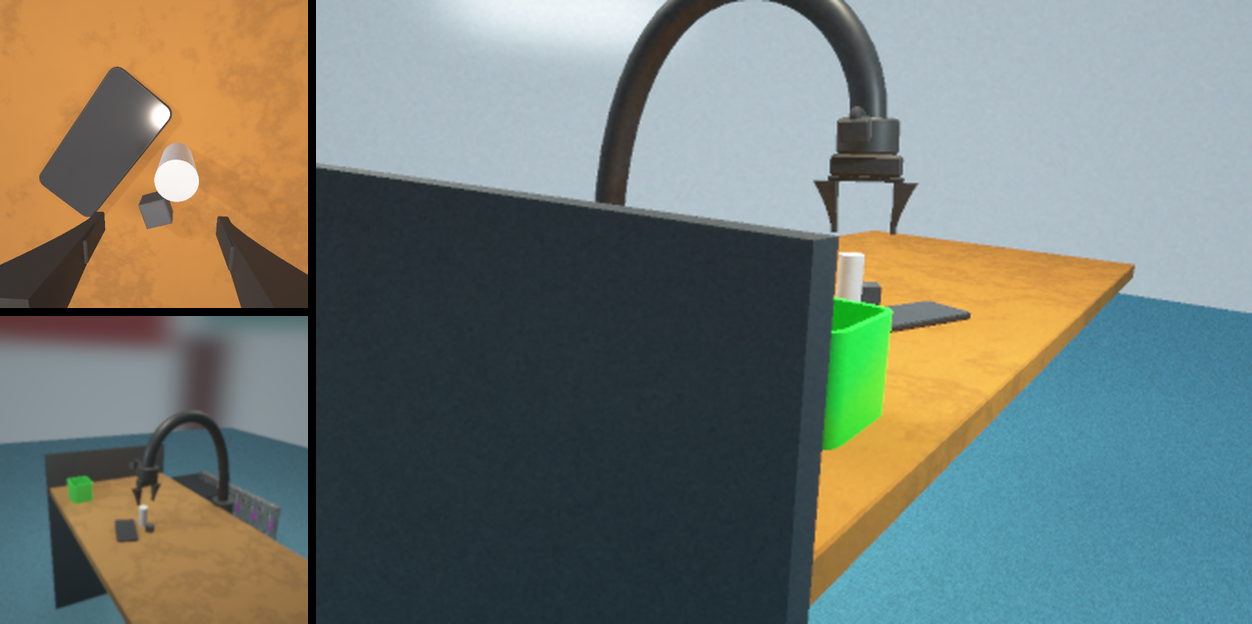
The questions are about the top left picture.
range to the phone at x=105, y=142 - 20.1 centimeters
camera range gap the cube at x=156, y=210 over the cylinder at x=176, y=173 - 5.5 centimeters
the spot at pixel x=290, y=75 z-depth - 17.5 centimeters
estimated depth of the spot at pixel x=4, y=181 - 23.4 centimeters
